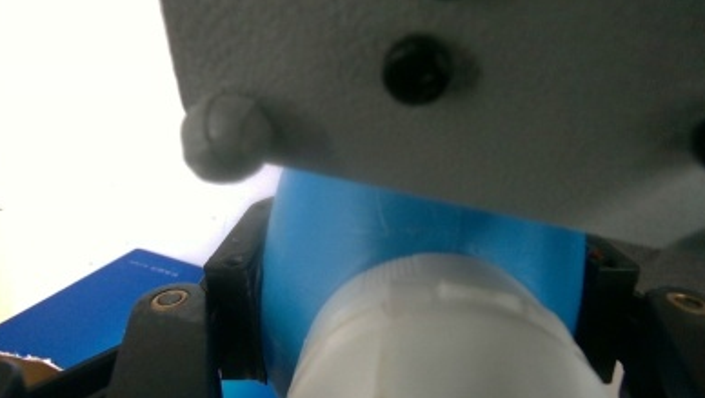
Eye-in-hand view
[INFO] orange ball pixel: Can't see any orange ball.
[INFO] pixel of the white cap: (449, 340)
